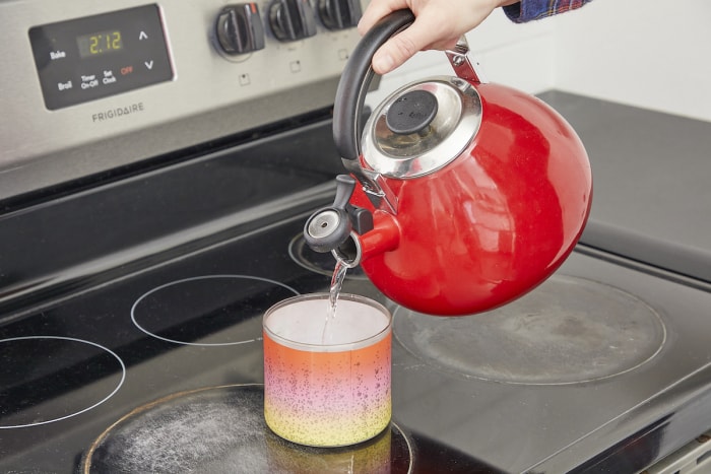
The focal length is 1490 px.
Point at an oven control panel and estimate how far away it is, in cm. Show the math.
Pixel: (100, 55)
Edges: (37, 69), (165, 41)
Size in the image = sqrt((165 - 37)^2 + (69 - 41)^2) = 131 px
Real size: about 12.2 cm
Depth = focal length * real size / size in the image = 1490 * 12.2 / 131 = 138.8 cm
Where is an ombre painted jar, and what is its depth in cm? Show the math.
Pixel: (328, 370)
Edges: (326, 293), (326, 446)
Size in the image = 446 - 293 = 153 px
Real size: about 11.8 cm
Depth = focal length * real size / size in the image = 1490 * 11.8 / 153 = 114.9 cm
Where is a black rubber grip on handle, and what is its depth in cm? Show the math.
Pixel: (362, 82)
Edges: (337, 149), (394, 11)
Size in the image = sqrt((394 - 337)^2 + (149 - 11)^2) = 149 px
Real size: about 10.9 cm
Depth = focal length * real size / size in the image = 1490 * 10.9 / 149 = 109.0 cm
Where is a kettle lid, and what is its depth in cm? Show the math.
Pixel: (422, 127)
Edges: (365, 161), (477, 92)
Size in the image = sqrt((477 - 365)^2 + (161 - 92)^2) = 132 px
Real size: about 10.4 cm
Depth = focal length * real size / size in the image = 1490 * 10.4 / 132 = 117.4 cm
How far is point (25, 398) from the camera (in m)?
1.26
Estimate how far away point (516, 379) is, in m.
1.26
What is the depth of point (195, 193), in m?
1.56
